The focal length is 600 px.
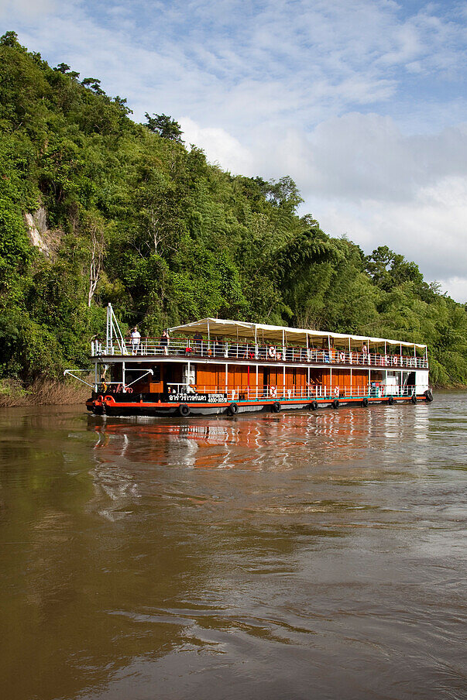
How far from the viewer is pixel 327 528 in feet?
27.2

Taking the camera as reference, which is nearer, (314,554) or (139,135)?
(314,554)

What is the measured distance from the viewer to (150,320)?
4554 centimetres

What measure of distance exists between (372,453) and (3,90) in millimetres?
45241

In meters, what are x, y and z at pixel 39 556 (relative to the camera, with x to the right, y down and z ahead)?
(-2.30, 2.45, 6.96)

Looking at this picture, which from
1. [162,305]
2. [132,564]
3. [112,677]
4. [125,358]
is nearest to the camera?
[112,677]

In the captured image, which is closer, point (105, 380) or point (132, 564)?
point (132, 564)

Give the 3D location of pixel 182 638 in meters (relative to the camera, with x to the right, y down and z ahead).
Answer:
(-0.42, 2.38, 4.85)

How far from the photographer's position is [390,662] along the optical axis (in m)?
4.51

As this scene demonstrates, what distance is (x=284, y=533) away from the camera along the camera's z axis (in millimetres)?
8025

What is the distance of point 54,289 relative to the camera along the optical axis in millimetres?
39093

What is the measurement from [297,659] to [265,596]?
1.25 metres

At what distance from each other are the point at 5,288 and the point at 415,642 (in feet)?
120

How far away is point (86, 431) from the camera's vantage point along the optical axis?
22.0 metres

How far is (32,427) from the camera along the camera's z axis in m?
23.5

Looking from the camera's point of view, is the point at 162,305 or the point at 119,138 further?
the point at 119,138

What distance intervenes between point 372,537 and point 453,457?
28.9ft

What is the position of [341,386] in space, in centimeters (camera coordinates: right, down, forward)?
(702, 242, 3938)

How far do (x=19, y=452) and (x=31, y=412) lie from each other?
52.0 feet

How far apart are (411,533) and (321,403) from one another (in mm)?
27675

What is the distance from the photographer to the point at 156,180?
53400 mm

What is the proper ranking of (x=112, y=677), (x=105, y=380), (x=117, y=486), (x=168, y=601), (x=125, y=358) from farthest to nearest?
(x=105, y=380) > (x=125, y=358) > (x=117, y=486) > (x=168, y=601) > (x=112, y=677)

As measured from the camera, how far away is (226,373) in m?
30.6
